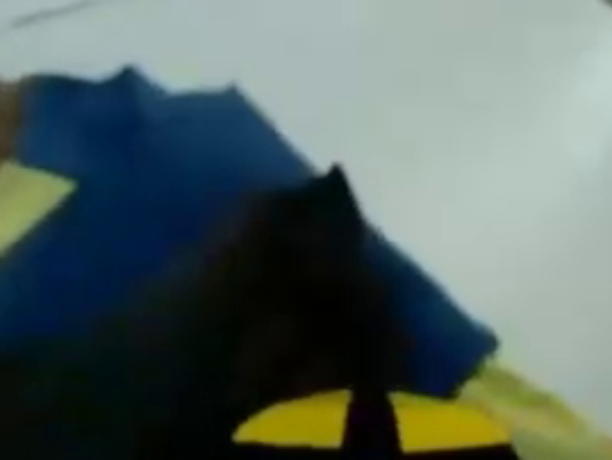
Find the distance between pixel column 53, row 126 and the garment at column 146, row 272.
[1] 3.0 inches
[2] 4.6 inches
1
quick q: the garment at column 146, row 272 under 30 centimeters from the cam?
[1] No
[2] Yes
2
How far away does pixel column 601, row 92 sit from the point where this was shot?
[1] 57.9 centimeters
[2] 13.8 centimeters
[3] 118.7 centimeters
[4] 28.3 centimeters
4
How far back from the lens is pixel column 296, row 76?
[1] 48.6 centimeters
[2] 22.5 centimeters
2
